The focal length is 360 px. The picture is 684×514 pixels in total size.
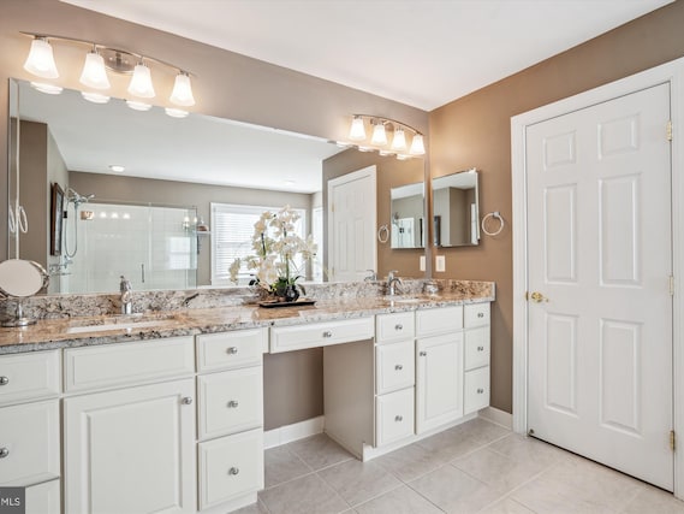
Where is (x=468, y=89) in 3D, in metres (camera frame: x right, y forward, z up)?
(0.93, 2.74, 1.24)

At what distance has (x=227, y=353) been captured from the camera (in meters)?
1.55

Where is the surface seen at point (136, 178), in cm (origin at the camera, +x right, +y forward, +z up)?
(-111, 191, 42)

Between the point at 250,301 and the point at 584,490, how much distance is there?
2.01 metres

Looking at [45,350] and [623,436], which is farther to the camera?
[623,436]

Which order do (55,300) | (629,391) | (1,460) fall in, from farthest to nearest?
(629,391) > (55,300) > (1,460)

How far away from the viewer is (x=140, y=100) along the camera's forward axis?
187 cm

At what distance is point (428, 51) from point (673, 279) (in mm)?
1772

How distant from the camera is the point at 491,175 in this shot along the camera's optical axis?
105 inches

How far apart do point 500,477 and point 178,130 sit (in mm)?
2567

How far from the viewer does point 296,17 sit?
6.14ft

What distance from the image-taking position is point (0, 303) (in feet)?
5.01

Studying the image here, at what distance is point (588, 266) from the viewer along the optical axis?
2.16 meters

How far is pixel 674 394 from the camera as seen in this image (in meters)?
1.83

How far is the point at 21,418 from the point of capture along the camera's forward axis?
116cm

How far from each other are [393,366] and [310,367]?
628 mm

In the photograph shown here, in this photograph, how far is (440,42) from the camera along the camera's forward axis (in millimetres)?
2134

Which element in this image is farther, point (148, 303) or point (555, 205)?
point (555, 205)

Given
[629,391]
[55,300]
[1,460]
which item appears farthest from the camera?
[629,391]

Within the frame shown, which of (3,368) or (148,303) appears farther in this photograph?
(148,303)

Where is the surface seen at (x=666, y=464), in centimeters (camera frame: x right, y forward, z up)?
(159, 186, -102)

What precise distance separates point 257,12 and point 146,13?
558mm

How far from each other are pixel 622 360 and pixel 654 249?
611 millimetres
